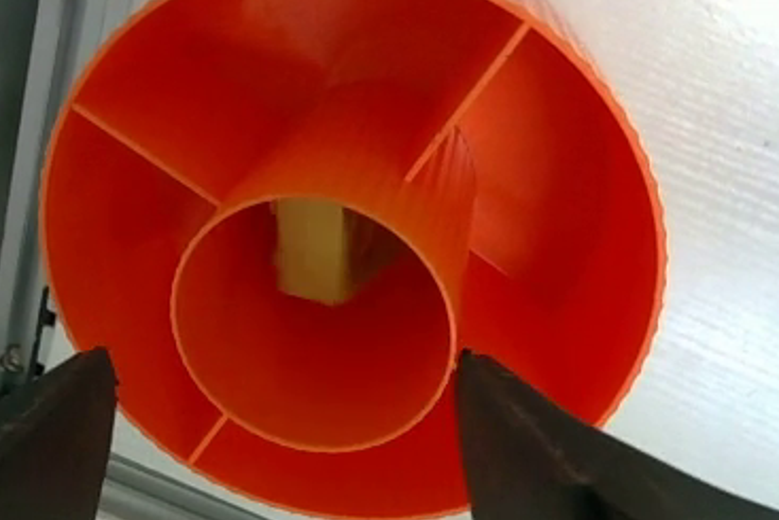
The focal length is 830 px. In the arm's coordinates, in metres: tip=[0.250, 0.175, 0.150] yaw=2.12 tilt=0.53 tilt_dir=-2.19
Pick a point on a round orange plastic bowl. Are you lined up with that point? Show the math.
Round orange plastic bowl: at (387, 79)
Spot straight below the gripper: (344, 250)
Gap right in the image ≈ 0.000 m
Gap up in the image ≈ 0.031 m
Image right, in the arm's axes = (cos(yaw), sin(yaw)) = (cos(2.12), sin(2.12)) = (-0.522, 0.853)
Image up, in the arm's axes = (-sin(yaw), cos(yaw)) = (-0.853, -0.522)
Move = gap right * image right + gap up * image up = 0.000 * (-0.522, 0.853) + 0.031 * (-0.853, -0.522) = (-0.026, -0.016) m
New position = tip + move = (0.250, 0.175) + (-0.026, -0.016) = (0.224, 0.159) m
Distance to move = sqrt((-0.026)^2 + (-0.016)^2) = 0.031 m
Lined up (within 0.02 m)? 0.031 >= 0.02, so no
